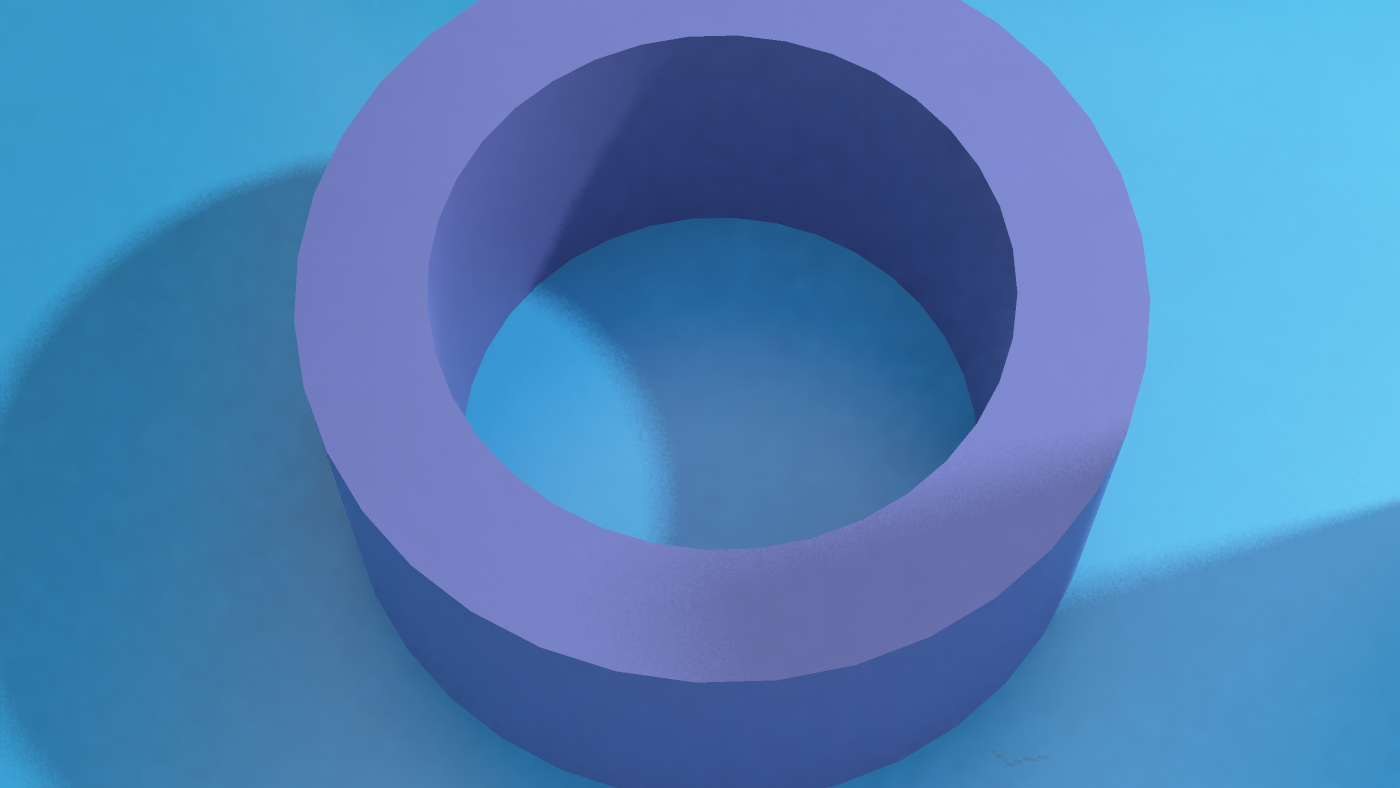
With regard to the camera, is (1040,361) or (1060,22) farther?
(1060,22)

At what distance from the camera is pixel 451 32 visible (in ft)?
1.039

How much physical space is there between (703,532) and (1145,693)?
66mm

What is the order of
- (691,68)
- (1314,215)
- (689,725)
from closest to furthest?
(689,725) → (691,68) → (1314,215)

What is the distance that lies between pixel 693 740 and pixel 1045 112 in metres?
0.096

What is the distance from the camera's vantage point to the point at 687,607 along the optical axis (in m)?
0.279

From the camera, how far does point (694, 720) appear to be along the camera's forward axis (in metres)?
0.287

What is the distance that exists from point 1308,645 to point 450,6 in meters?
0.168

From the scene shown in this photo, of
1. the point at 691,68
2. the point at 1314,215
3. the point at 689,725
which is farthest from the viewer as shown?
the point at 1314,215

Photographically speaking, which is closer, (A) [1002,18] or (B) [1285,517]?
(B) [1285,517]

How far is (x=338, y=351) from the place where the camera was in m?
0.295

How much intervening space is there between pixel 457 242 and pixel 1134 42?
0.124m

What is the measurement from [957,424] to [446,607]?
0.093 metres

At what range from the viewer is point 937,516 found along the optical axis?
284mm

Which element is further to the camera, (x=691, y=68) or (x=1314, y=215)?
(x=1314, y=215)

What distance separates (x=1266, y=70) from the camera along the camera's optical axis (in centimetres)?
37.2

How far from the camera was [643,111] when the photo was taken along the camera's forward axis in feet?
1.084

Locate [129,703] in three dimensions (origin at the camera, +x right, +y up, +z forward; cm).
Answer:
(-8.0, -4.3, 32.4)

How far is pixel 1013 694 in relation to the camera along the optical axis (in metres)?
0.325

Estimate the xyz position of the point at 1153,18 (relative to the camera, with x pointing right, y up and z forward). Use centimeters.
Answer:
(7.3, 6.1, 37.6)

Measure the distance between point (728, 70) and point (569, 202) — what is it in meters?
0.034

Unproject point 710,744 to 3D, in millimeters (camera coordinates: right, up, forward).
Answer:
(1, -45, 296)

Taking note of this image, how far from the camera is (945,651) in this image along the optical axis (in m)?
0.287
